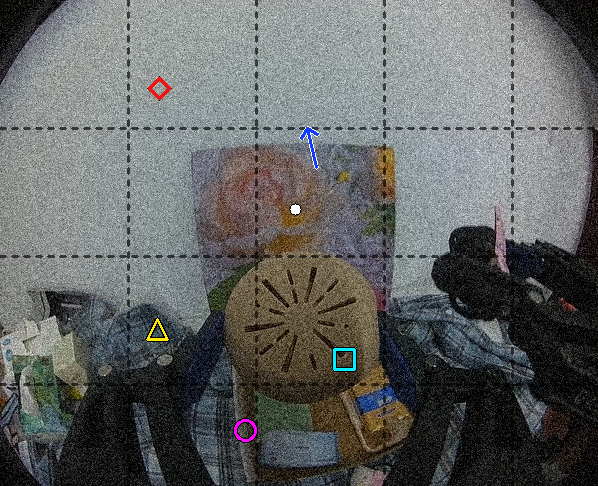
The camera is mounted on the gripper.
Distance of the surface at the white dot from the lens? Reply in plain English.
The surface at the white dot has a depth from the camera of 30.7 cm.
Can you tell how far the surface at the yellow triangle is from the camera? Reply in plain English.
The surface at the yellow triangle appears at a camera distance of 29.5 cm.
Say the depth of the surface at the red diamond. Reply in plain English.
From where the picture was taken, the surface at the red diamond is about 21.8 cm away.
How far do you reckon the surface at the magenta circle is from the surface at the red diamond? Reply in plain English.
As the crow flies, the surface at the magenta circle to the surface at the red diamond is 45.2 cm.
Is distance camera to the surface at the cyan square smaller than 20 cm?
yes
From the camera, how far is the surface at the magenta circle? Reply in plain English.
The surface at the magenta circle appears at a camera distance of 19.4 cm.
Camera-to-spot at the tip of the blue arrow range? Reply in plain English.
From the viewpoint of this photo, the spot at the tip of the blue arrow is 29.2 cm away.
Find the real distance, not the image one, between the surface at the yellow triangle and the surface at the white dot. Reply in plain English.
distance from the surface at the yellow triangle to the surface at the white dot is roughly 28.0 cm
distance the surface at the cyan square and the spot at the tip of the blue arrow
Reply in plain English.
The direct distance between the surface at the cyan square and the spot at the tip of the blue arrow works out to 29.9 cm.
